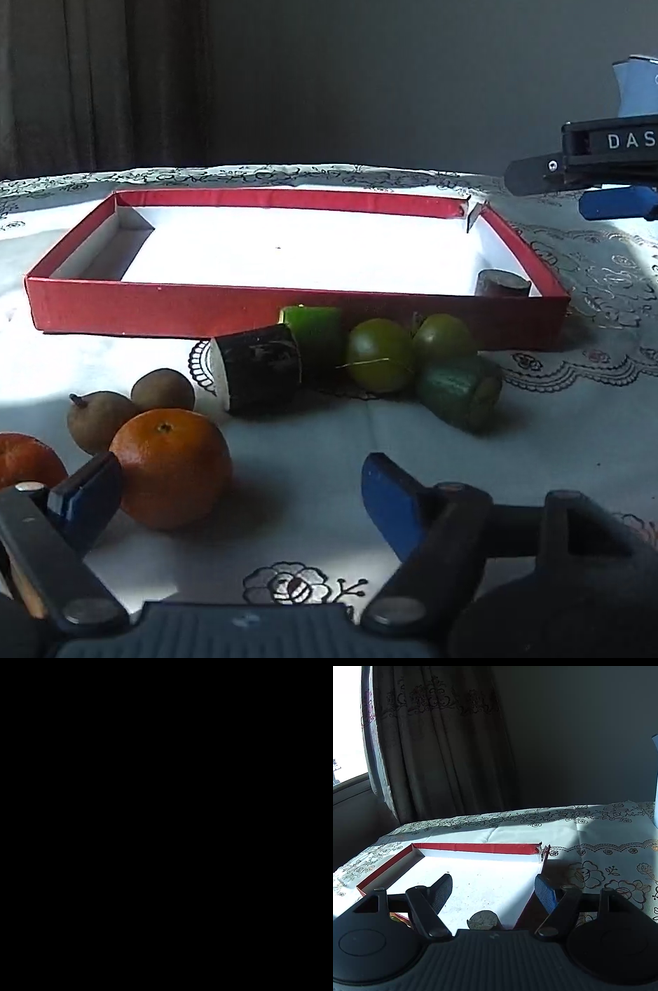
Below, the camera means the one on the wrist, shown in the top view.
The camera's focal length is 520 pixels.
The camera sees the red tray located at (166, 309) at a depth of 26.0 cm.
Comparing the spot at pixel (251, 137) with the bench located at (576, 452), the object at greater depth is the spot at pixel (251, 137).
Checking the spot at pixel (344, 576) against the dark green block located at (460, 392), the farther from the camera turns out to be the dark green block located at (460, 392).
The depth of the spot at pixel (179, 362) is 25.5 cm.
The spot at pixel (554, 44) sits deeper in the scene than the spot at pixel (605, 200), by 85.0 cm.
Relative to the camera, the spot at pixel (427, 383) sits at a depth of 23.2 cm.
